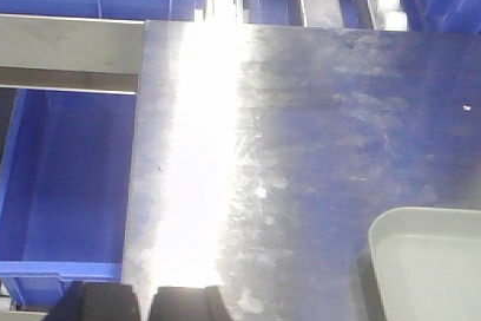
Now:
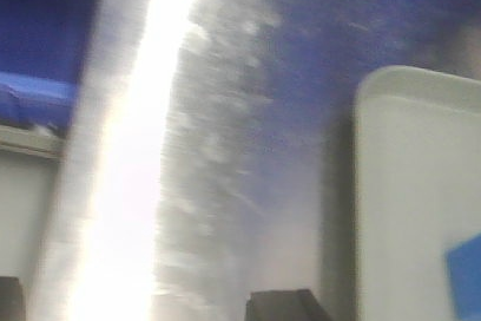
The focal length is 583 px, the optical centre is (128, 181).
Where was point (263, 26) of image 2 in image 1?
[272, 189]
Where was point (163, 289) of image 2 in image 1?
out of view
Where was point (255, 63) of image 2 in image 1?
[271, 221]
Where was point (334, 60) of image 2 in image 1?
[342, 210]
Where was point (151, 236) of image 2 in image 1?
out of view
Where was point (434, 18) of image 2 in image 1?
[425, 162]
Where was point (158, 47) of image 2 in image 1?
[184, 219]
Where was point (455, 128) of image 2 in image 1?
[469, 254]
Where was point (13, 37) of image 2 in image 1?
[56, 228]
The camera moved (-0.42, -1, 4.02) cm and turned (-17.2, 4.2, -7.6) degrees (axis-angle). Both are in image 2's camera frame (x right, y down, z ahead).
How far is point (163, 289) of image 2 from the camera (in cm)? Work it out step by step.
In image 1: out of view, so can't triangulate
Estimated depth: about 26.8 cm
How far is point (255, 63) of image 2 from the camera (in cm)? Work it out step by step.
In image 1: (271, 221)
Lens distortion: small
With the camera's turn undone = (271, 221) rotated by (17.2, -4.2, 7.6) degrees = (234, 61)
Shift in x = 234 - 255 = -21 px
Pixels from centre = 234 - 128 = 106 px
Depth = (focal length * move right - pixels from centre * move ahead) / shift = (583 * (-0.42) - 106 * 4.02) / (-21) = (-244.86 - 426.12) / (-21) = -670.98 / (-21) = 32.0 cm
